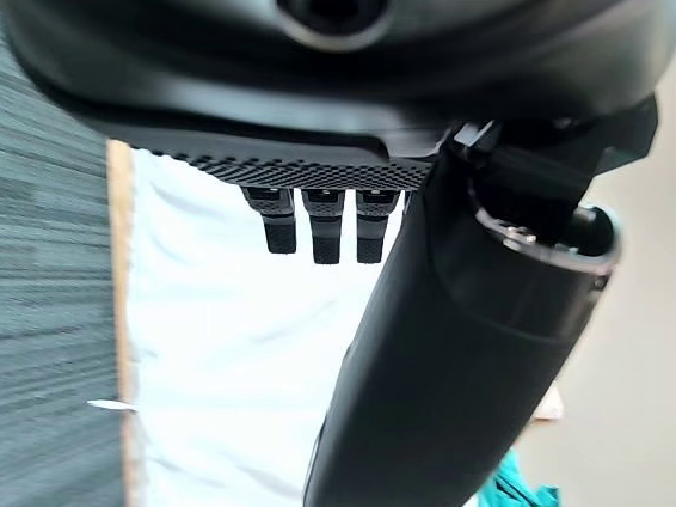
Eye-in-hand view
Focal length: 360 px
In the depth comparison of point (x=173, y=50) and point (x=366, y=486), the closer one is point (x=173, y=50).
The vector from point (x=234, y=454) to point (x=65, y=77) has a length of 34.5 cm.
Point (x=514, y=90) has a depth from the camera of 4.6 cm.
